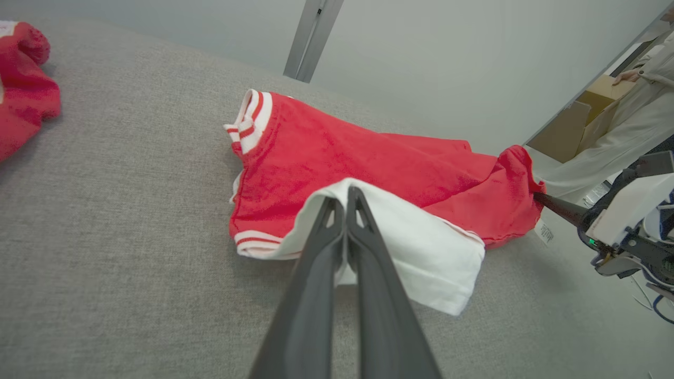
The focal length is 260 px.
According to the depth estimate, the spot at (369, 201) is 0.119 m from the camera.
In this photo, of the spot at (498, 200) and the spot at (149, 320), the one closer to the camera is the spot at (149, 320).
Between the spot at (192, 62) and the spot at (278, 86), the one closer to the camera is the spot at (192, 62).
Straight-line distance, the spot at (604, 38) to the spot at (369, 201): 1.226 m.
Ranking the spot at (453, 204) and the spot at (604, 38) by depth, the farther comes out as the spot at (604, 38).
